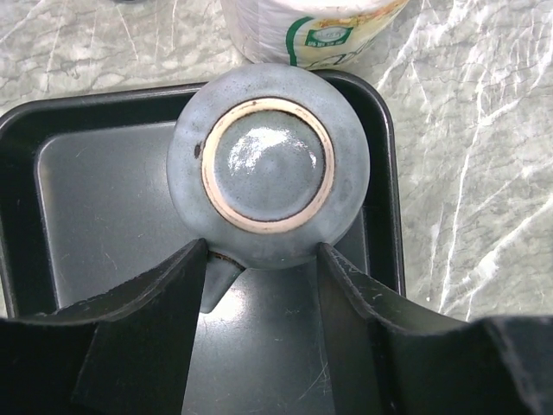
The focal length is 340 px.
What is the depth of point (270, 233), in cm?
14.2
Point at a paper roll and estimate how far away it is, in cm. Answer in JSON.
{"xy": [306, 34], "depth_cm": 14.1}
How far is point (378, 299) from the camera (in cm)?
8.6
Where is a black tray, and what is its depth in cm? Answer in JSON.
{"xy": [89, 220], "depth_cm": 22.1}
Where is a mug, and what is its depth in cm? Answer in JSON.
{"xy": [270, 169], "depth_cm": 13.8}
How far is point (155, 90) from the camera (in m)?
0.194
